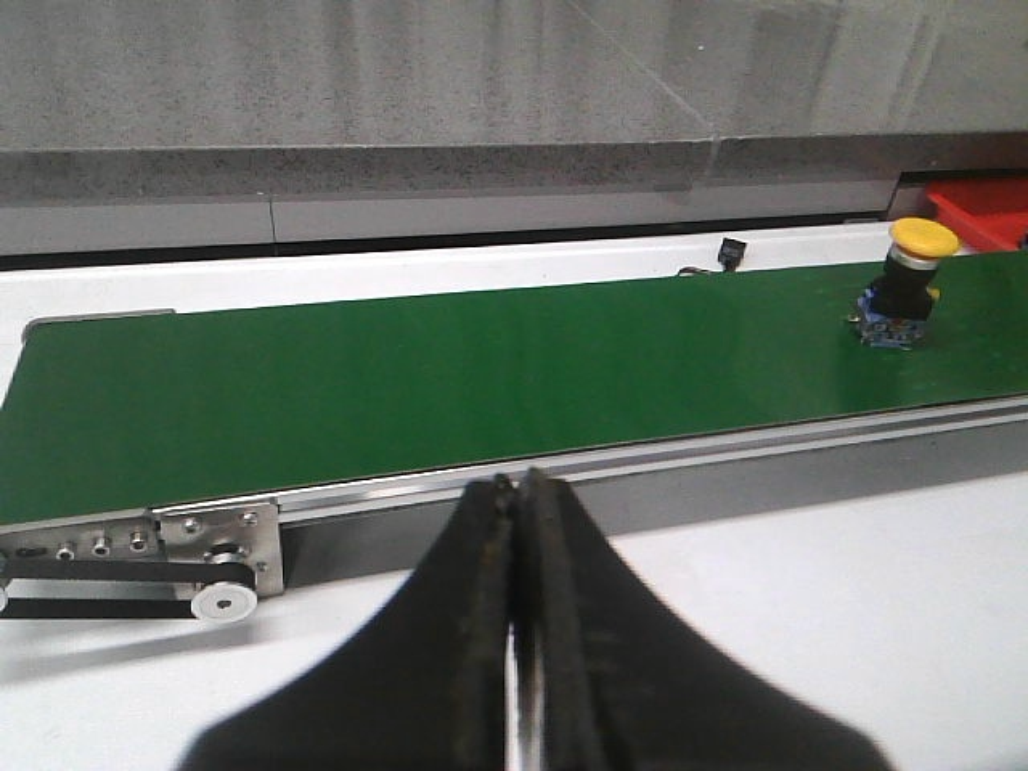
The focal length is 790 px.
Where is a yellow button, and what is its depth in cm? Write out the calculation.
Location: (926, 240)
Opposite edges: (890, 231), (957, 245)
Span in the image = √((957 − 890)² + (245 − 231)²) = 68 px
Actual span ≈ 3.8 cm
Distance = focal length × actual span / span in the image = 790 × 3.8 / 68 = 44.1 cm
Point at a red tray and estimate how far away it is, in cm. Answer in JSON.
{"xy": [983, 209], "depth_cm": 80.1}
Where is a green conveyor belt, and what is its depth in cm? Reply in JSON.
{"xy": [145, 410], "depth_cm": 39.7}
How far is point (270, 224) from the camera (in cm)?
64.0
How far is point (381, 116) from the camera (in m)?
0.654
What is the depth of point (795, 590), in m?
0.426
